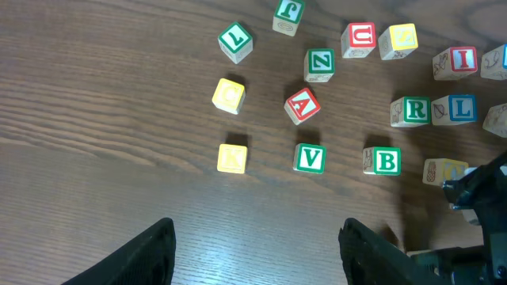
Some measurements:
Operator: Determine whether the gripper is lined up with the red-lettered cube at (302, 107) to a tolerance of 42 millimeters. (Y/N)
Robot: N
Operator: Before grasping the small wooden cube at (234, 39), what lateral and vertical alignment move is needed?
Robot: Left by 24 millimeters / up by 49 millimeters
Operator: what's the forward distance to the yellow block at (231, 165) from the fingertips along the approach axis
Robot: Approx. 173 millimeters
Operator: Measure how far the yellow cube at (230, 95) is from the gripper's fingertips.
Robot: Approx. 216 millimeters
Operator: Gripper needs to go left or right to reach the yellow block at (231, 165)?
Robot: Left
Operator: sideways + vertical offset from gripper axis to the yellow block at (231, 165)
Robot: Left by 26 millimeters / down by 75 millimeters
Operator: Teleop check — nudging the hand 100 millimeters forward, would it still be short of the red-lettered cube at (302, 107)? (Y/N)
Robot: Y
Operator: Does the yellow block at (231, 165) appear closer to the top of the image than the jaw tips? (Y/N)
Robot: Y
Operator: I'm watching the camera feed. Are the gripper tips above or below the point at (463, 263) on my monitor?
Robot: Above
